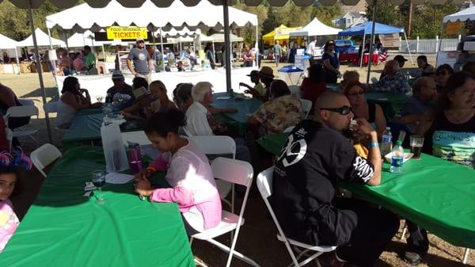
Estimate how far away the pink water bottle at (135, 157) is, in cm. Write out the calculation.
Opposite edges: (132, 142), (136, 174)
Physical size: about 22.2 cm
Size in the image = sqrt((136 - 132)^2 + (174 - 142)^2) = 32 px
Focal length: about 350 px
Depth = focal length * physical size / size in the image = 350 * 22.2 / 32 = 242.8 cm
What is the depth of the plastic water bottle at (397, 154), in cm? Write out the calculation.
Opposite edges: (398, 140), (396, 172)
Physical size: about 20.0 cm
Size in the image = sqrt((398 - 396)^2 + (172 - 140)^2) = 32 px
Depth = focal length * physical size / size in the image = 350 * 20.0 / 32 = 218.8 cm
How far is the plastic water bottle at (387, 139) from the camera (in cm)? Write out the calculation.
Opposite edges: (386, 126), (386, 154)
Physical size: about 19.3 cm
Size in the image = 154 - 126 = 28 px
Depth = focal length * physical size / size in the image = 350 * 19.3 / 28 = 241.2 cm
